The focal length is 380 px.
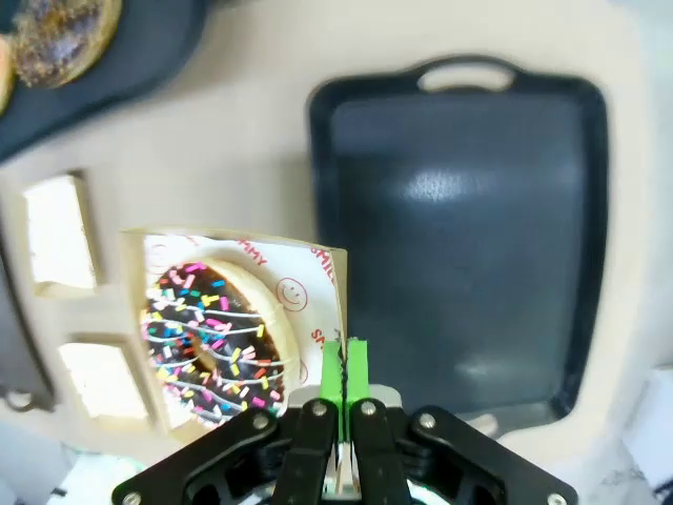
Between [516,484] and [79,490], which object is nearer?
[516,484]

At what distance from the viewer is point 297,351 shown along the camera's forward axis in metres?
0.165

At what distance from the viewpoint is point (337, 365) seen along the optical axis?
0.125 metres

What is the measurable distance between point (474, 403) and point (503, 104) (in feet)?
1.072

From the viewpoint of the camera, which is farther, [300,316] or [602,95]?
[602,95]

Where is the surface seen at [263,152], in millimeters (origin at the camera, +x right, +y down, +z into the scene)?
(-74, -103, 346)

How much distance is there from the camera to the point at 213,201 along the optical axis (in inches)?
14.35

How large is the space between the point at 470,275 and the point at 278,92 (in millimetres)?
255

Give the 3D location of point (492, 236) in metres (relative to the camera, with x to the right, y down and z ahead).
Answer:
(0.146, -0.024, 0.349)

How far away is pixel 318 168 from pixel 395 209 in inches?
3.20

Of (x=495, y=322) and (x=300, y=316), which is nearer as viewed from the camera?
(x=300, y=316)

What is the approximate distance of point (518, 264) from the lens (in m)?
0.355

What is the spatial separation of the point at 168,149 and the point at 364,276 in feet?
0.777

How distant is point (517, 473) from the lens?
73mm

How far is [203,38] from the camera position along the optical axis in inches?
12.34

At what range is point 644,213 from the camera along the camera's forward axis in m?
0.329

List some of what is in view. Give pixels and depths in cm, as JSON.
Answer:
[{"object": "box", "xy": [305, 277], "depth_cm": 15.7}]

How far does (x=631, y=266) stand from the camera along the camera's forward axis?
34.9cm
